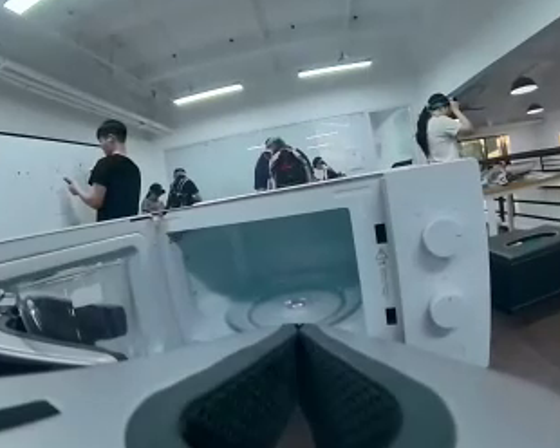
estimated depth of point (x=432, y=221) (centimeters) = 25
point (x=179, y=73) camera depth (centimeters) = 474
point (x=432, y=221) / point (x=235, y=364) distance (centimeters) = 24
